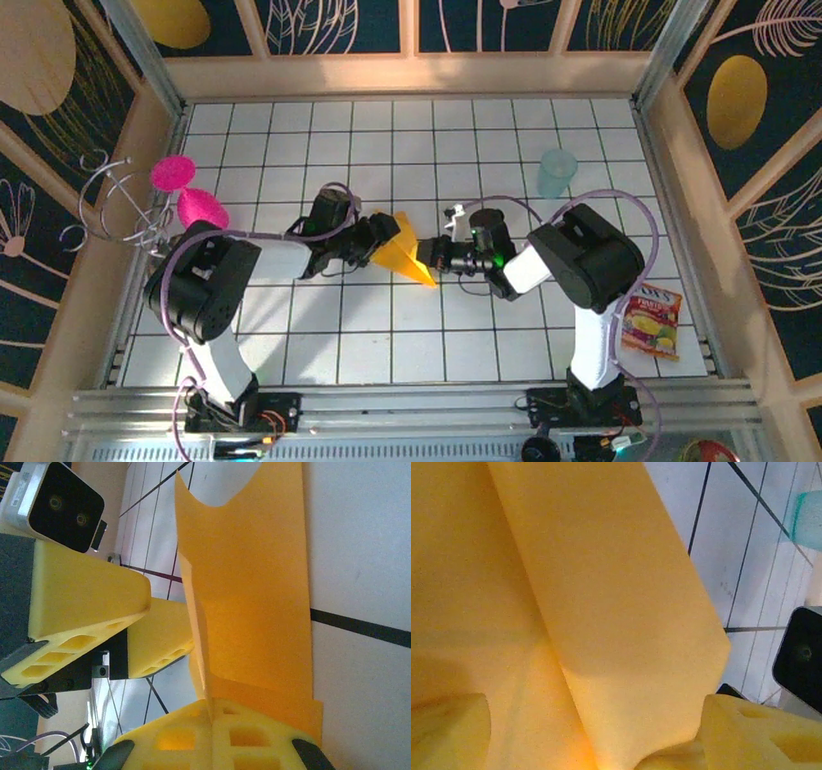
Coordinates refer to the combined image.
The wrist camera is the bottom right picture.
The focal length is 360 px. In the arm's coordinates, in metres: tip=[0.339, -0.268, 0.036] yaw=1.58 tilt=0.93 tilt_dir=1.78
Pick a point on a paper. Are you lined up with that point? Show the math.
Paper: pixel (599, 586)
Spot straight below the gripper: (524, 677)
Error right in the image ≈ 0.004 m
Error up in the image ≈ 0.033 m
Image right, in the arm's axes = (cos(yaw), sin(yaw)) = (cos(1.58), sin(1.58)) = (-0.009, 1.000)
Image up, in the arm's axes = (-sin(yaw), cos(yaw)) = (-1.000, -0.009)
Move = error right × image right + error up × image up = 0.004 × (-0.009, 1.000) + 0.033 × (-1.000, -0.009) = (-0.033, 0.004) m
Goal = tip + move = (0.339, -0.268) + (-0.033, 0.004) = (0.306, -0.264) m
Distance to move = √((-0.033)² + 0.004²) = 0.033 m
Lined up (within 0.02 m)? 0.033 ≥ 0.02, so no
